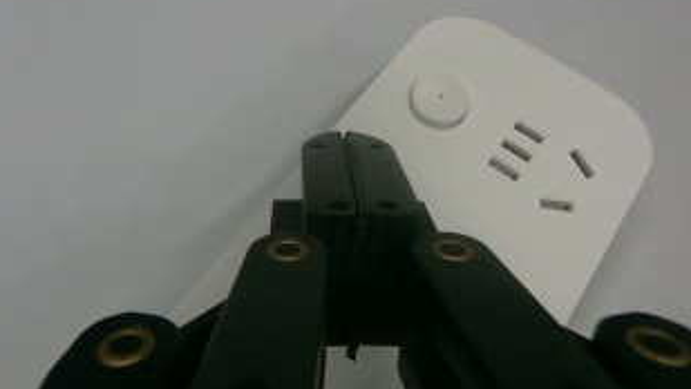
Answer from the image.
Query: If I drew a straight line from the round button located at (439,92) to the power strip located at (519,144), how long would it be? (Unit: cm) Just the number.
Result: 2.3
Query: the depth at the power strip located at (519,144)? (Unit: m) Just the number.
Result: 0.117
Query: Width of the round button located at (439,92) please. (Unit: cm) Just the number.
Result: 1.4
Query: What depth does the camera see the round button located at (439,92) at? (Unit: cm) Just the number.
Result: 12.0
